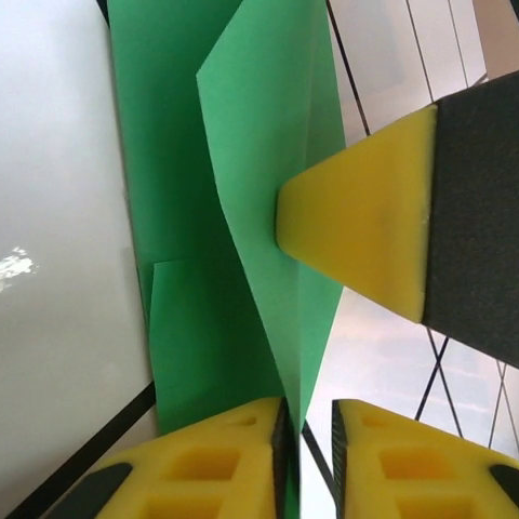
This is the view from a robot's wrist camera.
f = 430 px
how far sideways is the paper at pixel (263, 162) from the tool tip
Laterally, the paper at pixel (263, 162) lies away from the gripper tips by 1.0 centimetres to the left.

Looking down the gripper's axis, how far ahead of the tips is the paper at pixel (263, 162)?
Looking down the gripper's axis, the fingertips are behind the paper at pixel (263, 162) by 2.3 centimetres.

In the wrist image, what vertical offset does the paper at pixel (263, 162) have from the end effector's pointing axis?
In the end effector frame, the vertical misalignment between the approach axis and the paper at pixel (263, 162) is 5.1 centimetres up.

